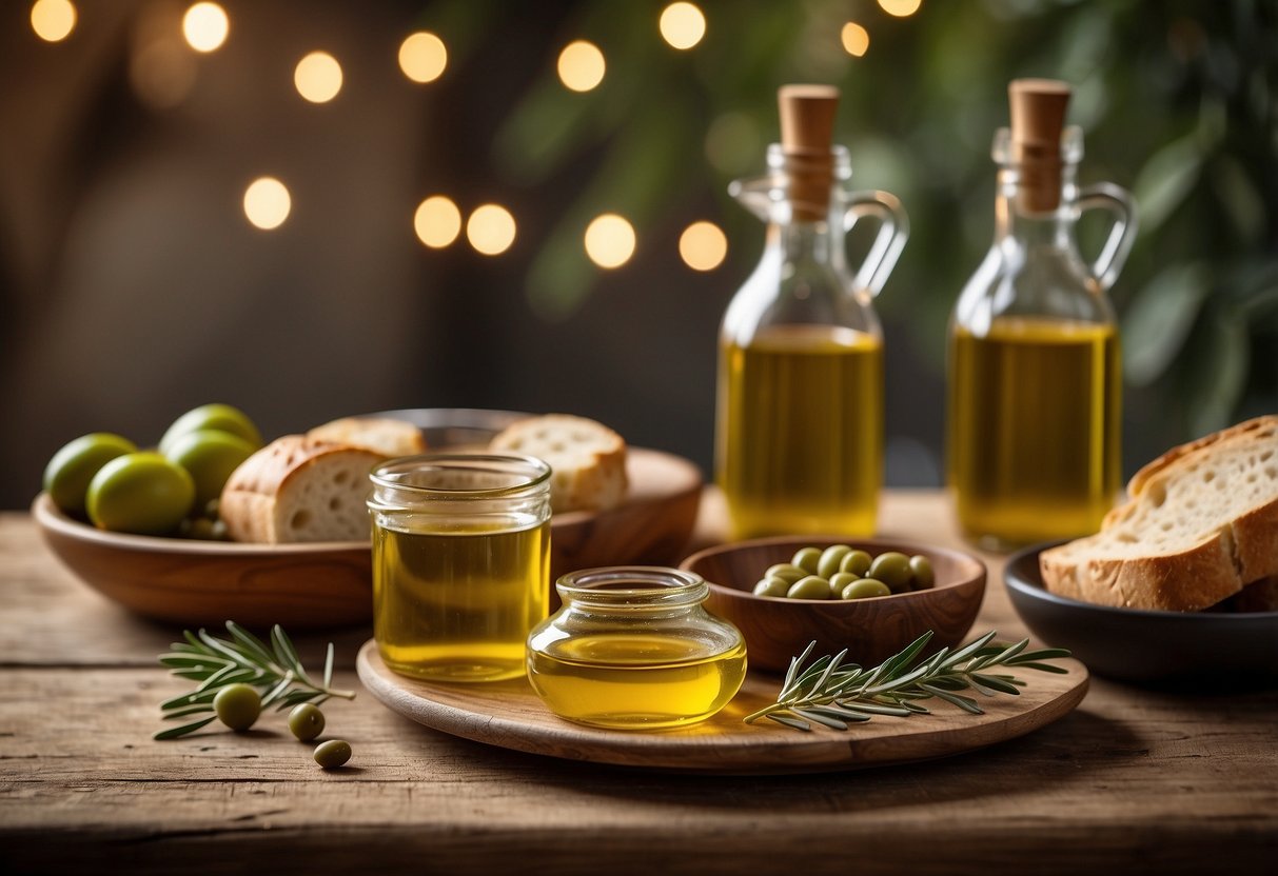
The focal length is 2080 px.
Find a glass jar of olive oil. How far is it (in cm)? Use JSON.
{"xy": [1039, 343], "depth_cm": 105.6}
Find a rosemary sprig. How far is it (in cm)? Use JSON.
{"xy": [898, 682], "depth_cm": 80.5}
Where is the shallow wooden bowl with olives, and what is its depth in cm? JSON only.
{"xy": [839, 616], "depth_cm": 83.5}
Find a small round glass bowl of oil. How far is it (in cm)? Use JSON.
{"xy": [634, 650], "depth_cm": 79.4}
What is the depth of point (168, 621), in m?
0.995
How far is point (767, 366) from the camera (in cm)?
105.7
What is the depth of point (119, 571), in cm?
96.0
